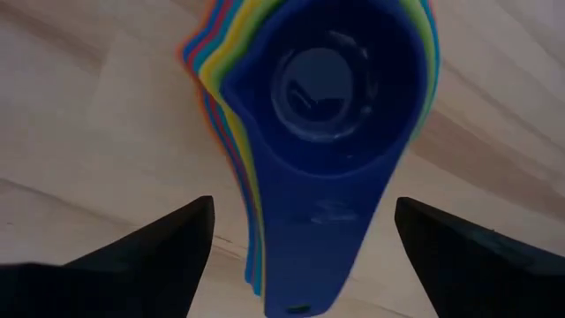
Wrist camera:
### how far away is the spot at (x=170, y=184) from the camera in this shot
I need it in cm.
15.6 cm.

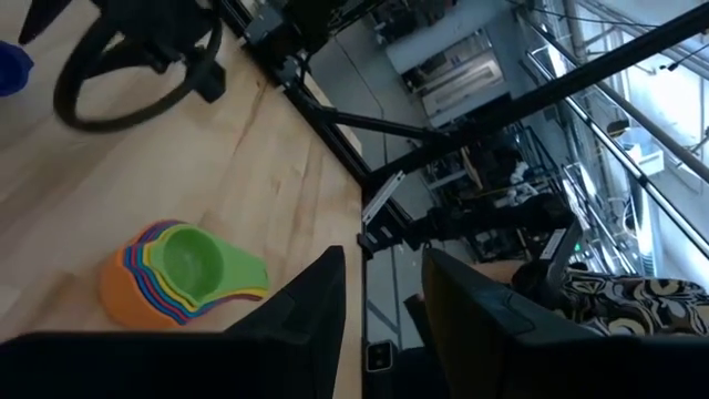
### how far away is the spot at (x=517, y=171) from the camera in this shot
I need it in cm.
492.3 cm.

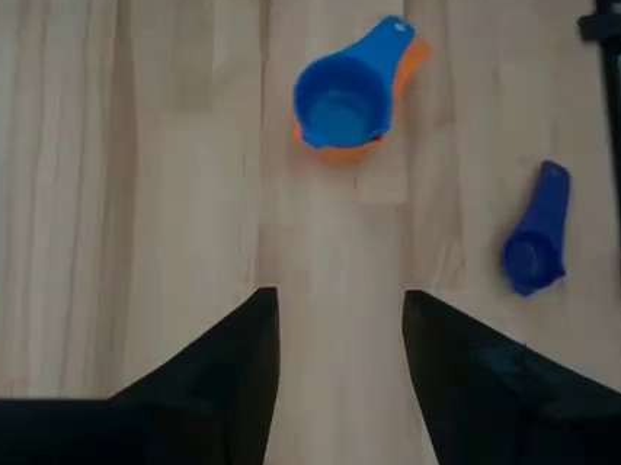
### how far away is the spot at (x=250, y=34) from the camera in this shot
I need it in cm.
45.1 cm.

